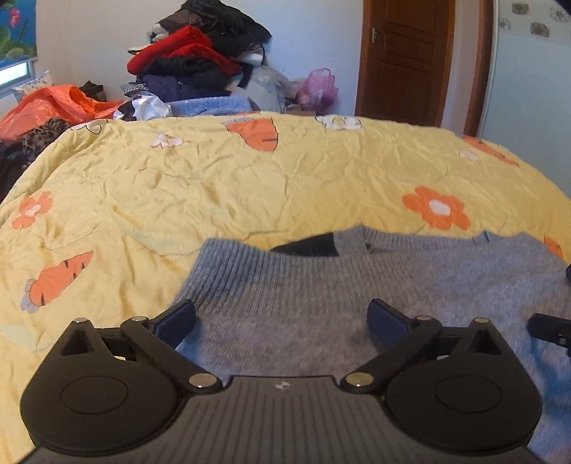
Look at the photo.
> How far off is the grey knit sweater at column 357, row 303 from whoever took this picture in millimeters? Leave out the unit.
165
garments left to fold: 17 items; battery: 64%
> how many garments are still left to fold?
17 items
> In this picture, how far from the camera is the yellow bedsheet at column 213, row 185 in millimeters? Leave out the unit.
320
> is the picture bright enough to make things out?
yes, it's well lit
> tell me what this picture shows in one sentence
a grey garment is spread out on a yellow flowered bedsheet, with two black gripper fingers in front of it.
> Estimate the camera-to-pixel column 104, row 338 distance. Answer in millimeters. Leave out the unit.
77
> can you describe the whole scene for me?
a black two-fingered gripper is held over a grey garment lying on a bed with a yellow sheet printed with orange and white flowers. behind the bed there's a pile of dark and red clothes, some plastic bags and a brown door in a pale wall. an orange cloth and some other fabric are bunched up on the left.
